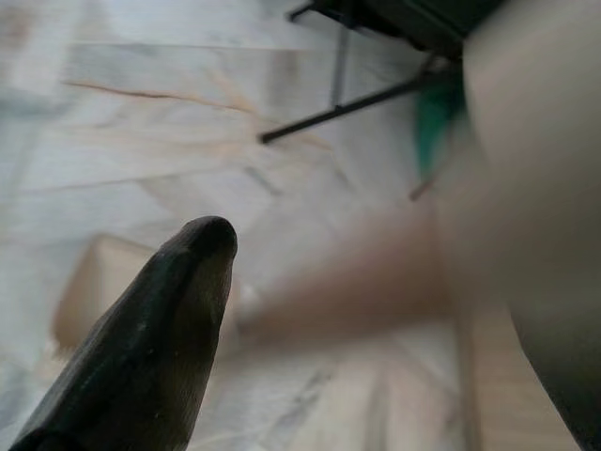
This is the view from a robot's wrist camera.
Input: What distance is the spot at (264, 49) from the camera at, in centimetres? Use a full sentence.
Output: The estimated depth of the spot at (264, 49) from the camera is 90.5 cm.
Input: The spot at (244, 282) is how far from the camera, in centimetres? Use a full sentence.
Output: The distance from the camera to the spot at (244, 282) is 68.7 cm.
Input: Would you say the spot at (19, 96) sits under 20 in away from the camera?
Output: No
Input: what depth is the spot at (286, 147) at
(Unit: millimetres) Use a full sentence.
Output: Along the camera's viewing axis, the spot at (286, 147) is 830 mm out.
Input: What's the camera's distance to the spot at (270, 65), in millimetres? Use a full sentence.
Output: The camera is separated from the spot at (270, 65) by 894 mm.
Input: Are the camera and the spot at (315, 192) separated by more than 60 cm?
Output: Yes
